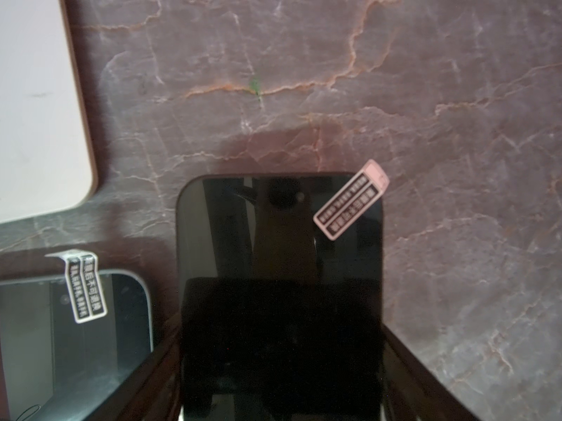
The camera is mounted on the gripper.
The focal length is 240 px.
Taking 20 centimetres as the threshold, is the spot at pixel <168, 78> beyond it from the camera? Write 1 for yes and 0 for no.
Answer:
0
